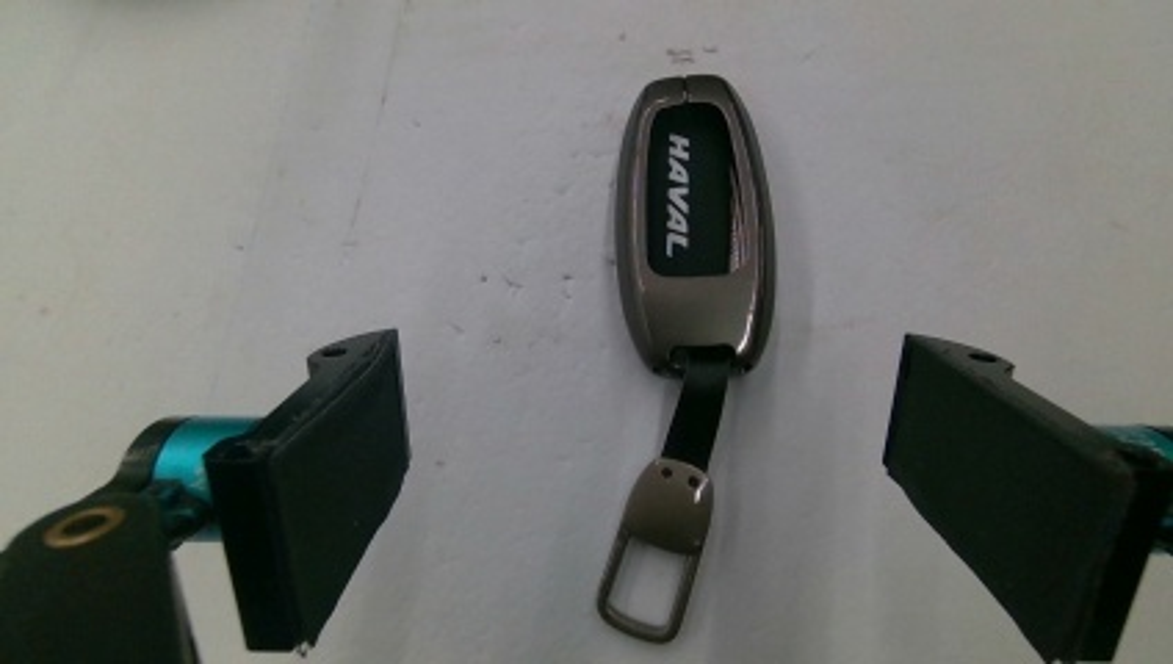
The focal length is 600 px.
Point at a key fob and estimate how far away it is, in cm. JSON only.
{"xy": [695, 222], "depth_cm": 16.2}
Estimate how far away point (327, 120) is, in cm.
20.8
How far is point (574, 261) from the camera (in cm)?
18.1
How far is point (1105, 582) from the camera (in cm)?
6.2
